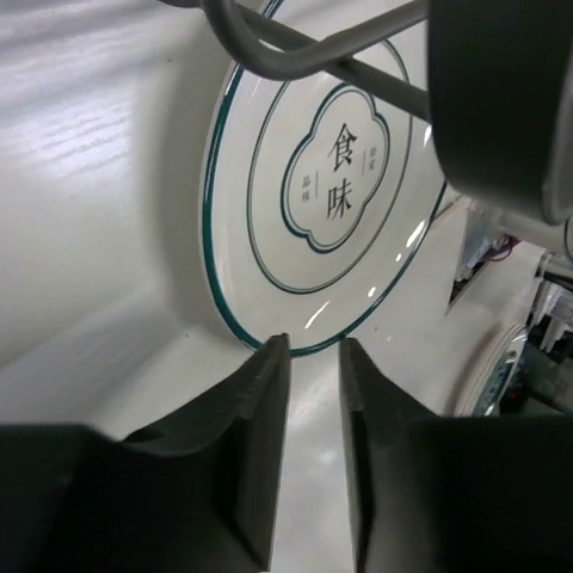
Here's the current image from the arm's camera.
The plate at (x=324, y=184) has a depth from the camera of 0.207 m.
